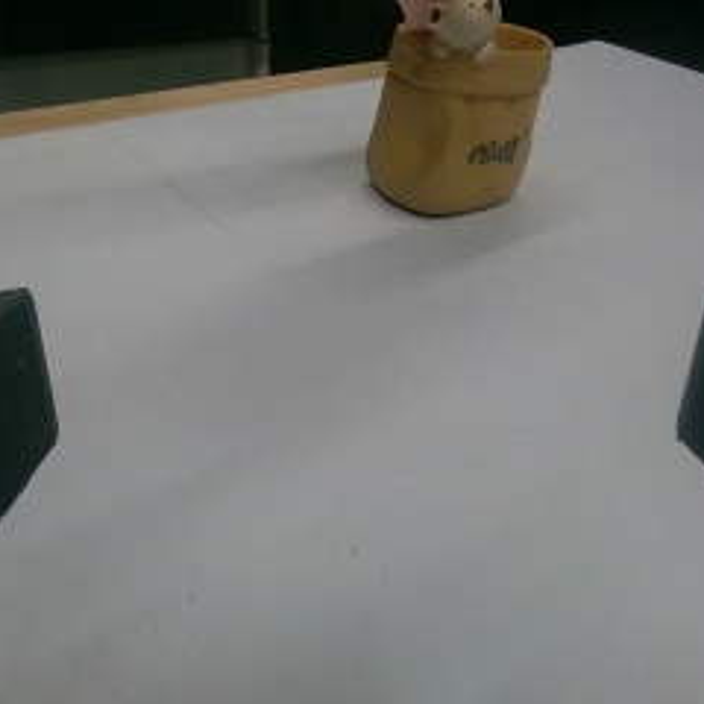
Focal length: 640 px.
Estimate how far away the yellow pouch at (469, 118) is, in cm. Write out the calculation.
Physical size ≈ 7.6 cm
Edge pixels: (381, 99), (533, 133)
Size in the image = √((533 - 381)² + (133 - 99)²) = 156 px
Depth = focal length · physical size / size in the image = 640 · 7.6 / 156 = 31.2 cm
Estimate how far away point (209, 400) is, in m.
0.204
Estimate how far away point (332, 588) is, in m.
0.157
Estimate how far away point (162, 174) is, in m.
0.336
